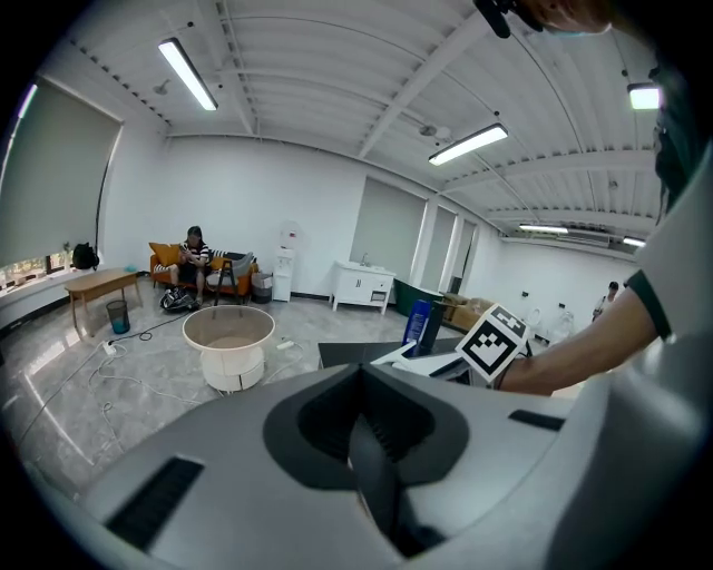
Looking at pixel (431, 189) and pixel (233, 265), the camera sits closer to pixel (233, 265).
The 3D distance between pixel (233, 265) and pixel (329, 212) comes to 1.74 metres.
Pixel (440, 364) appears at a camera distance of 0.48 metres.
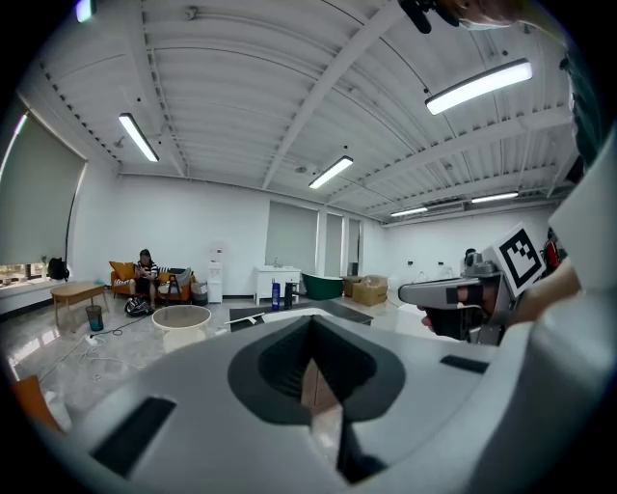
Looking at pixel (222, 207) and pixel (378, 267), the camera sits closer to pixel (222, 207).
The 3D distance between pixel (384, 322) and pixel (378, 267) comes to 3.47 metres.
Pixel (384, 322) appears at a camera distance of 2.24 metres.
